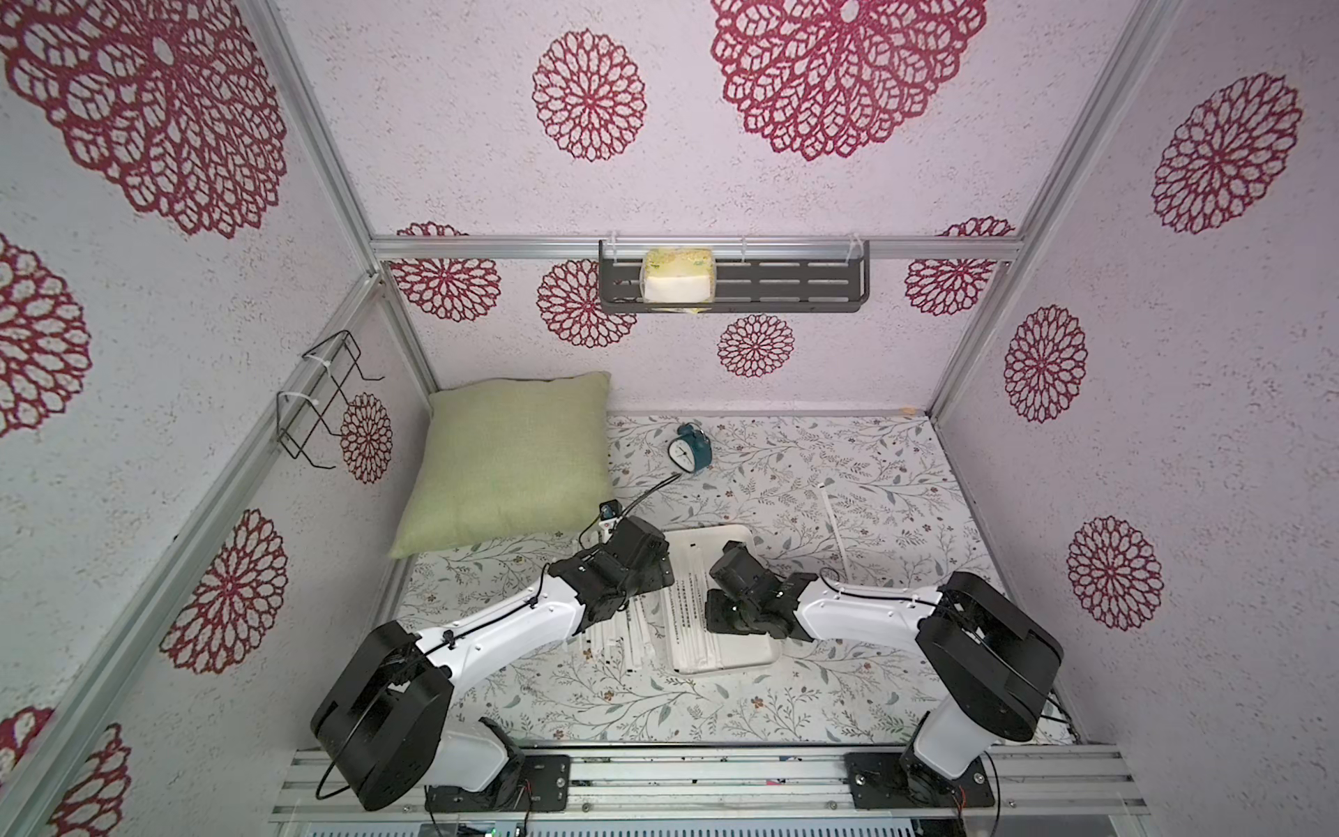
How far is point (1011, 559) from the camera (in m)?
1.023
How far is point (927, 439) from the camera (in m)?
1.195
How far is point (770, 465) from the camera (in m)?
1.150
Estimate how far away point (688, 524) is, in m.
1.050
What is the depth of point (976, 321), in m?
1.080
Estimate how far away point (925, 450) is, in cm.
117.4
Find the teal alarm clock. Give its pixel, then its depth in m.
(691, 448), 1.083 m
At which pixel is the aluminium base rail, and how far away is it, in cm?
(1029, 781), 77.1 cm
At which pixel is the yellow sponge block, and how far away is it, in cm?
(676, 276), 92.3 cm
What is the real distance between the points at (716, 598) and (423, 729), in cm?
48.1
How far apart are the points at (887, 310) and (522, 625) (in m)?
0.962
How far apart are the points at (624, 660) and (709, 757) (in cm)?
19.6
